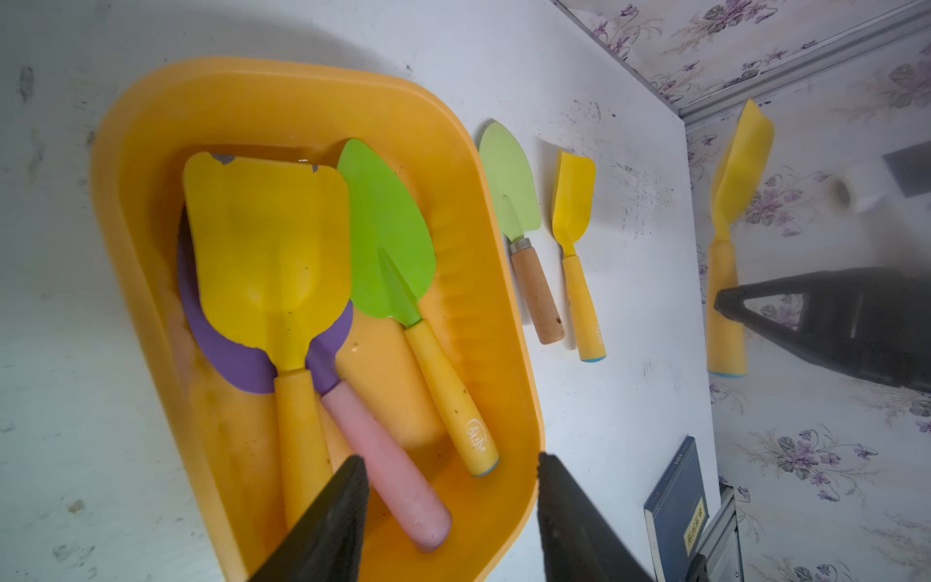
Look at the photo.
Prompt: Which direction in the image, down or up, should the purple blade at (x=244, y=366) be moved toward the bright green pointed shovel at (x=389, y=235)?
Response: Up

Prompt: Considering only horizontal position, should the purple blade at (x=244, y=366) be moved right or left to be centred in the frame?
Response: Right

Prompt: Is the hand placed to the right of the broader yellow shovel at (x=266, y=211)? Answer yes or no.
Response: Yes

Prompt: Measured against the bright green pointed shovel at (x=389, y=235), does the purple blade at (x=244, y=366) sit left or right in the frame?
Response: Left

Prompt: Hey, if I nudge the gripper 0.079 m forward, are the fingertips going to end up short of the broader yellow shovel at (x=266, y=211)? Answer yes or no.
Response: Yes

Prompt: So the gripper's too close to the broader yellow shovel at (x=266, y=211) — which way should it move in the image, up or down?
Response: Down

